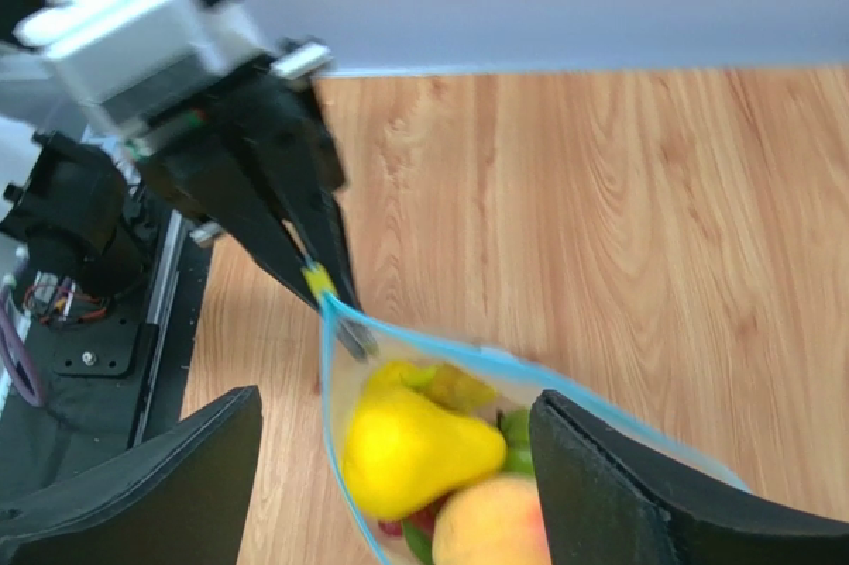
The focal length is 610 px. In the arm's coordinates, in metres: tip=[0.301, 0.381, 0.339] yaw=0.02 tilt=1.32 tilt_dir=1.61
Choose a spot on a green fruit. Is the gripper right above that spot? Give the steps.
Green fruit: at (419, 543)
Going straight down, the gripper lands at: (414, 514)
Offset right in the image ≈ 0.001 m
Offset up in the image ≈ -0.008 m
Image right, in the arm's axes = (cos(yaw), sin(yaw)) = (cos(0.02), sin(0.02)) = (1.000, 0.020)
Image up, in the arm's axes = (-sin(yaw), cos(yaw)) = (-0.020, 1.000)
Move = offset right · image right + offset up · image up = 0.001 · (1.000, 0.020) + (-0.008) · (-0.020, 1.000) = (0.001, -0.008) m
Target = tip + move = (0.301, 0.381) + (0.001, -0.008) = (0.302, 0.373) m
Length of the move = √(0.001² + (-0.008)²) = 0.008 m
Lined up (within 0.02 m)? 0.008 < 0.02, so yes
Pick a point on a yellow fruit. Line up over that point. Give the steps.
Yellow fruit: at (490, 531)
Going straight down, the gripper lands at: (414, 514)
Offset right in the image ≈ 0.037 m
Offset up in the image ≈ -0.009 m
Image right, in the arm's axes = (cos(yaw), sin(yaw)) = (cos(0.02), sin(0.02)) = (1.000, 0.020)
Image up, in the arm's axes = (-sin(yaw), cos(yaw)) = (-0.020, 1.000)
Move = offset right · image right + offset up · image up = 0.037 · (1.000, 0.020) + (-0.009) · (-0.020, 1.000) = (0.037, -0.008) m
Target = tip + move = (0.301, 0.381) + (0.037, -0.008) = (0.338, 0.373) m
Length of the move = √(0.037² + (-0.008)²) = 0.038 m
Lined up to begin with (within 0.02 m)? 0.038 ≥ 0.02, so no
